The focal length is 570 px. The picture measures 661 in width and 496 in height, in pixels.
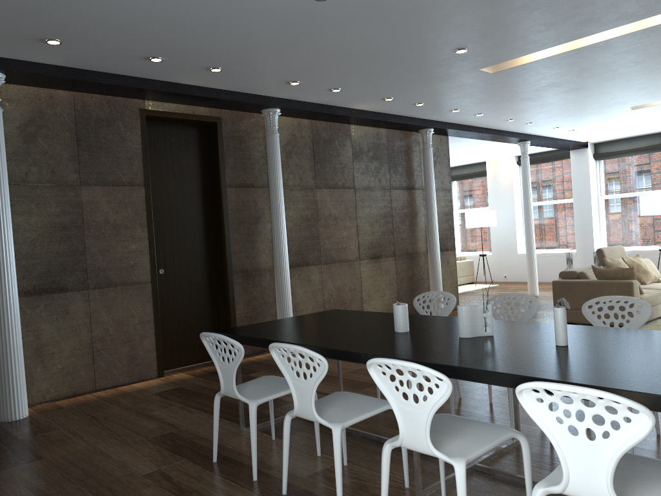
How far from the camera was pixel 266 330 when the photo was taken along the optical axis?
390 cm

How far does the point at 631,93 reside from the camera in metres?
7.66

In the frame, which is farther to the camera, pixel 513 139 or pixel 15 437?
pixel 513 139

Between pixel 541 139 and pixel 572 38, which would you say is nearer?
pixel 572 38

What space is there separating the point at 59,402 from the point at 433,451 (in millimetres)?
4220

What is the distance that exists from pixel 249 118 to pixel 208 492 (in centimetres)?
473

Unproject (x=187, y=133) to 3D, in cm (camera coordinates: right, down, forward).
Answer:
(-164, -131, 655)

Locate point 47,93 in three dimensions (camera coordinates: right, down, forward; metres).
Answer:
(-2.64, -1.43, 5.33)

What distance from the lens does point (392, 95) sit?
6870 mm

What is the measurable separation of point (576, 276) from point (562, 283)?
0.75 ft

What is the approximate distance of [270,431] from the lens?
4.05 m

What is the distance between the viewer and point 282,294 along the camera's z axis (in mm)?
6735

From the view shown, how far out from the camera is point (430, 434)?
2.52 metres

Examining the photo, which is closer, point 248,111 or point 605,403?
point 605,403

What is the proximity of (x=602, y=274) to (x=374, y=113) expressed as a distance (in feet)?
11.7

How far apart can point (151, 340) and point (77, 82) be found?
2602 mm

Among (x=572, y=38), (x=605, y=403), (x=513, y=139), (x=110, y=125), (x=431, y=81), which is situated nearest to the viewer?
(x=605, y=403)

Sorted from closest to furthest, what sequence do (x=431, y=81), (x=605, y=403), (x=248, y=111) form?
(x=605, y=403) < (x=431, y=81) < (x=248, y=111)

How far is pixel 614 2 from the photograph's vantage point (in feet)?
14.5

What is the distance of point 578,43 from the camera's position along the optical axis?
5.51 meters

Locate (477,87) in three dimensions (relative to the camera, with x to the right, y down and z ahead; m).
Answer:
(1.74, -1.90, 6.77)

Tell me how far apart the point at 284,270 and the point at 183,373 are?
1.62 m

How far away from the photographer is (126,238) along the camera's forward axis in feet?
19.0
